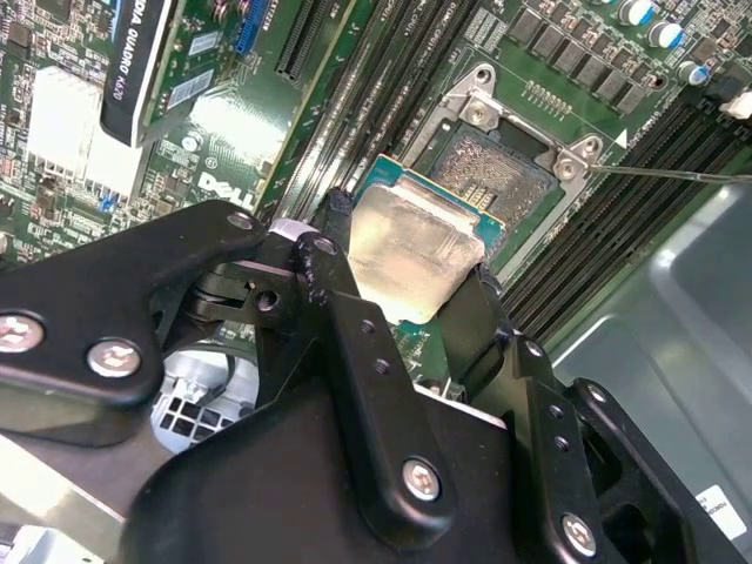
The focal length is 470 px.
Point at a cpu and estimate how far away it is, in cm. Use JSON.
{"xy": [414, 246], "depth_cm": 14.3}
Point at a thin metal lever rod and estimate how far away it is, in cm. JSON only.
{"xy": [670, 173], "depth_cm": 19.5}
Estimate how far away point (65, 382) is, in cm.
5.4
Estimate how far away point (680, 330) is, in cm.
19.5
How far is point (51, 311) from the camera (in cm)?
6.1
